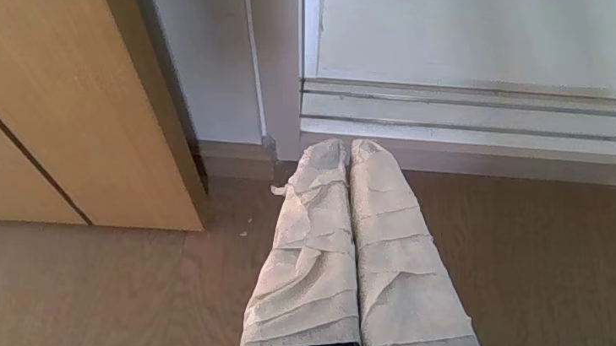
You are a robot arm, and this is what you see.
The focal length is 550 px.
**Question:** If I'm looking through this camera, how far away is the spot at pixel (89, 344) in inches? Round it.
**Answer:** 26 inches

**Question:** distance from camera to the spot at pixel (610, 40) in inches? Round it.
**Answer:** 32 inches

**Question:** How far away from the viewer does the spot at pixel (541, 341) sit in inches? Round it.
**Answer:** 27 inches

